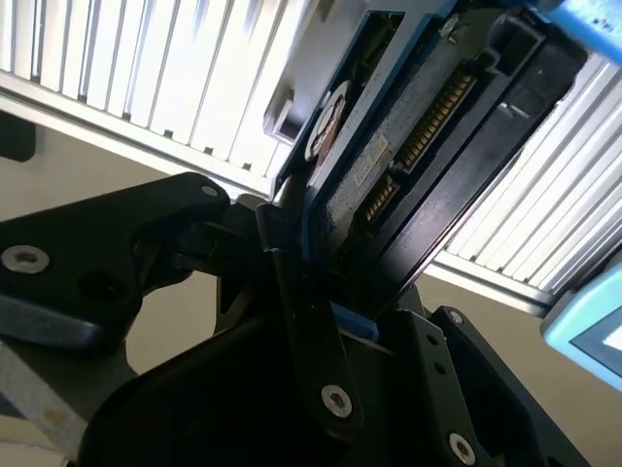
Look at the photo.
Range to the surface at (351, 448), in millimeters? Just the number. 66
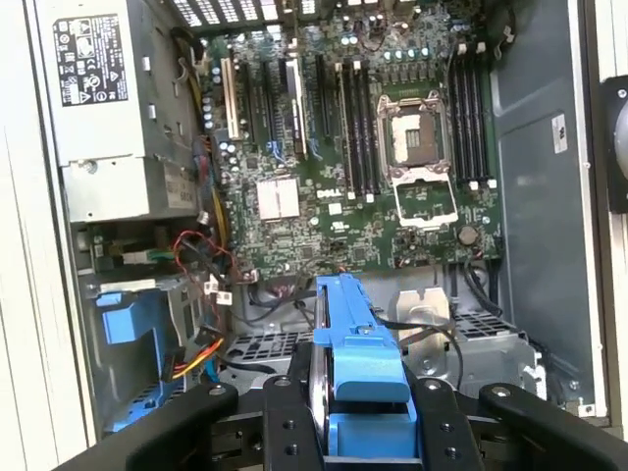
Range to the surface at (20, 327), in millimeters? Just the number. 297
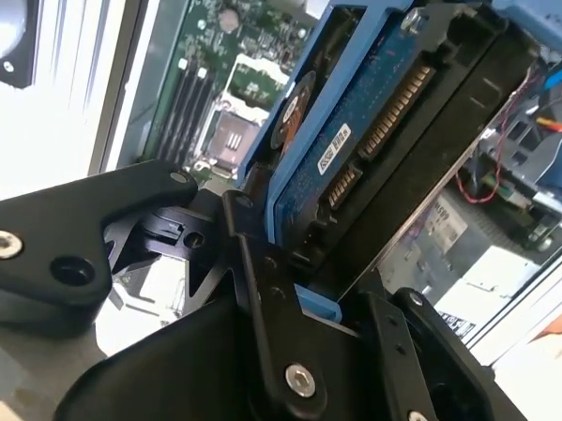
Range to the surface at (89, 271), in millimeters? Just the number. 69
